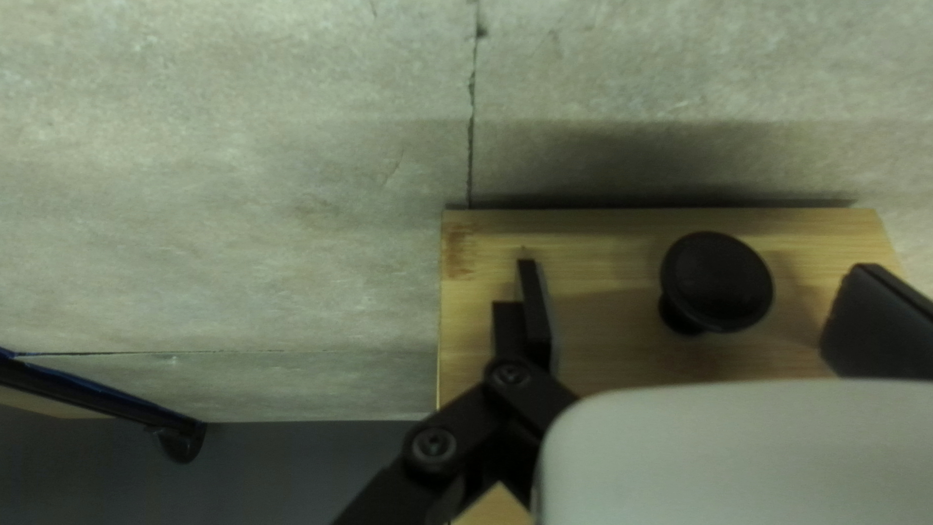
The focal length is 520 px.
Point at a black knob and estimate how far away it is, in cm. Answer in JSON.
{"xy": [717, 282], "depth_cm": 15.3}
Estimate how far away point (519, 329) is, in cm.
12.8
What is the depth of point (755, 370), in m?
0.158
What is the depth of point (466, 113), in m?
0.146
